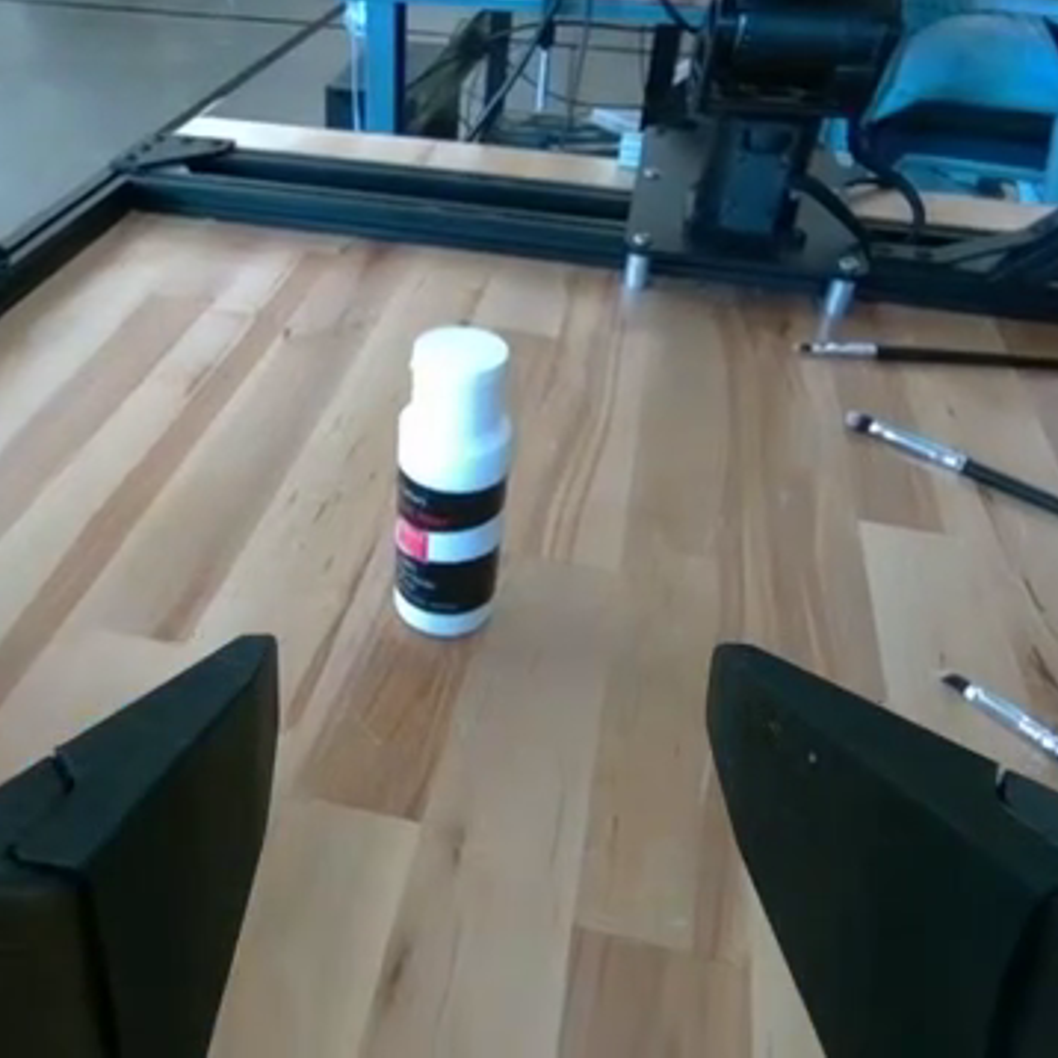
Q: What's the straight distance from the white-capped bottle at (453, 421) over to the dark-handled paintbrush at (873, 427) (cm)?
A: 24.3 cm
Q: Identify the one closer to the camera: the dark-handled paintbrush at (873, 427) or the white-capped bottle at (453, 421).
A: the white-capped bottle
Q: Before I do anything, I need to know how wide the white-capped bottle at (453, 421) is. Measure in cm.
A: 3.0 cm
